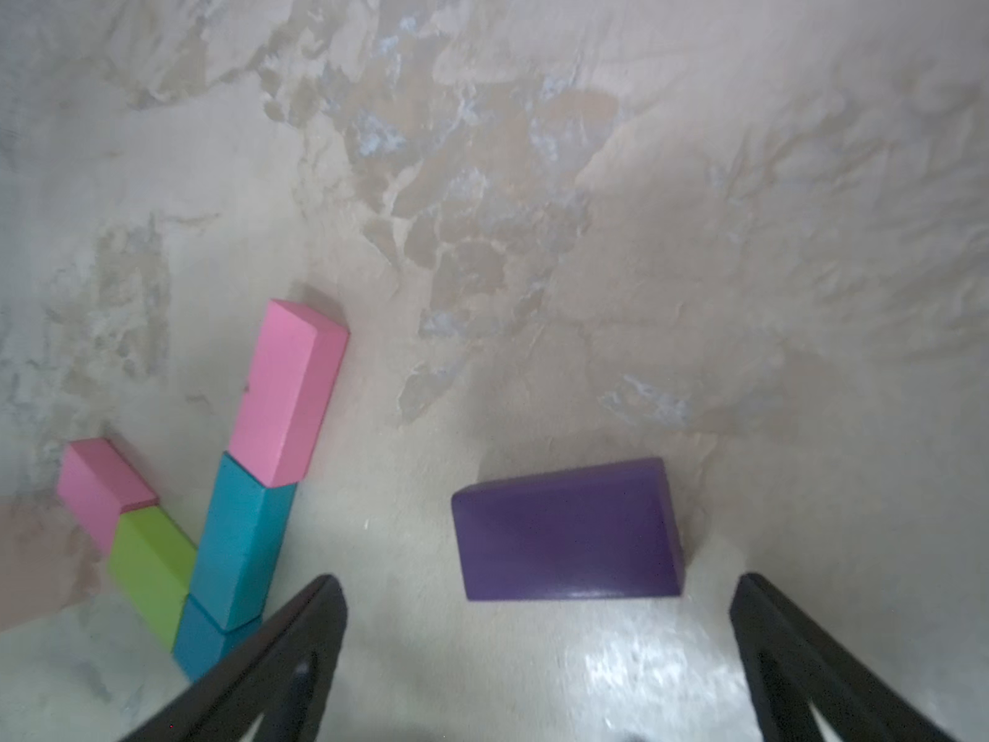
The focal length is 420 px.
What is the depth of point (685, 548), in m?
0.112
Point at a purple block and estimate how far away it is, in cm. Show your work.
Pixel: (564, 534)
Edges: (460, 557), (674, 524)
Span in pixels = √((674 − 460)² + (557 − 524)²) = 217 px
Actual span ≈ 6.1 cm
Depth = focal length × actual span / span in pixels = 420 × 6.1 / 217 = 11.8 cm
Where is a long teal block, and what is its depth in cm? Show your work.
Pixel: (250, 508)
Edges: (218, 626), (256, 480)
Span in pixels = √((256 − 218)² + (626 − 480)²) = 151 px
Actual span ≈ 6.0 cm
Depth = focal length × actual span / span in pixels = 420 × 6.0 / 151 = 16.7 cm
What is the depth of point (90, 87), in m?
0.244
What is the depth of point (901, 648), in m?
0.093
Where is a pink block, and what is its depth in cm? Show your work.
Pixel: (300, 341)
Edges: (247, 384), (326, 408)
Span in pixels = √((326 − 247)² + (408 − 384)²) = 83 px
Actual span ≈ 3.1 cm
Depth = focal length × actual span / span in pixels = 420 × 3.1 / 83 = 15.7 cm
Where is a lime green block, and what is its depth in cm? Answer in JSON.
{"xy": [151, 558], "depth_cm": 18.7}
